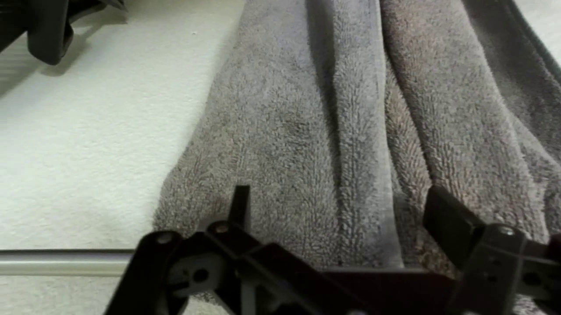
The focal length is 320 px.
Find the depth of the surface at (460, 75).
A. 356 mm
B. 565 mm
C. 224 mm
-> C.
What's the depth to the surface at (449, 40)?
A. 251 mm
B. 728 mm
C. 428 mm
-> A.
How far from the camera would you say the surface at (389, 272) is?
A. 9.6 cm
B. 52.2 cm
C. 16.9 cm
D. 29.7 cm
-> A.
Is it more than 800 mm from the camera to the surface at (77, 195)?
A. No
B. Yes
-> A.
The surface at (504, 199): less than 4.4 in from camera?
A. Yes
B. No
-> B.
